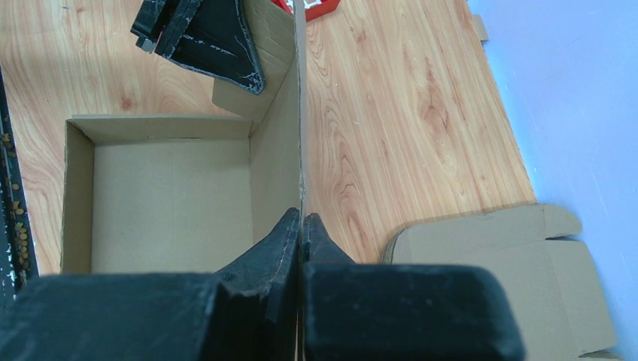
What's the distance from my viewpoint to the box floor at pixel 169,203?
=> 0.381 m
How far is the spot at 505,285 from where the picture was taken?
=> 0.482 m
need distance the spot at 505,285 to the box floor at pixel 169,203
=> 0.487 m
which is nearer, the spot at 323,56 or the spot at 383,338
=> the spot at 383,338
